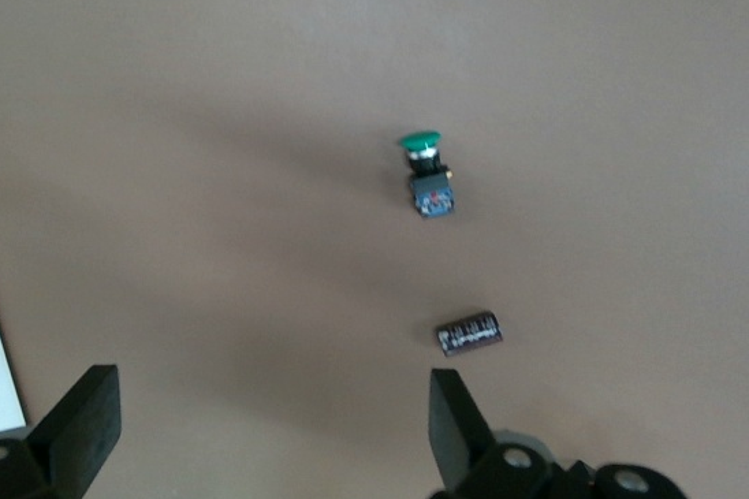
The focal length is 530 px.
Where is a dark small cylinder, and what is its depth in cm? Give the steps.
Location: (470, 334)
Endpoints: (439, 342), (498, 324)
Size in the image = √((498 − 439)² + (342 − 324)²) = 62 px
Physical size ≈ 6.2 cm
Depth = focal length × physical size ÷ size in the image = 530 × 6.2 ÷ 62 = 53.0 cm
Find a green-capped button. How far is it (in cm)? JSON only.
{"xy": [428, 178], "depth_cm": 50.1}
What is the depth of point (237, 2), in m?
0.506
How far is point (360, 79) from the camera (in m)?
0.512
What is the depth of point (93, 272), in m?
0.579
